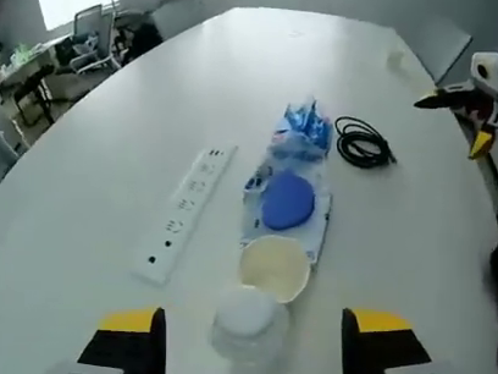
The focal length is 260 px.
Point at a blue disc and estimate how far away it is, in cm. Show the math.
Pixel: (286, 203)
Edges: (261, 199), (314, 199)
Apparent size = 314 - 261 = 53 px
Actual size ≈ 7.9 cm
Distance = focal length · actual size / apparent size = 260 · 7.9 / 53 = 38.8 cm
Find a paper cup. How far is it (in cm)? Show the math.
Pixel: (275, 268)
Edges: (239, 261), (309, 275)
Apparent size = √((309 - 239)² + (275 - 261)²) = 71 px
Actual size ≈ 7.2 cm
Distance = focal length · actual size / apparent size = 260 · 7.2 / 71 = 26.4 cm
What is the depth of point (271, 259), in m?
0.266
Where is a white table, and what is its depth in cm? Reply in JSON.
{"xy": [71, 197], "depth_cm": 43.6}
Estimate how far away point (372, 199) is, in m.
0.402
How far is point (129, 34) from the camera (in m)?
1.811
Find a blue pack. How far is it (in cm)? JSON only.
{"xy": [303, 128], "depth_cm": 46.3}
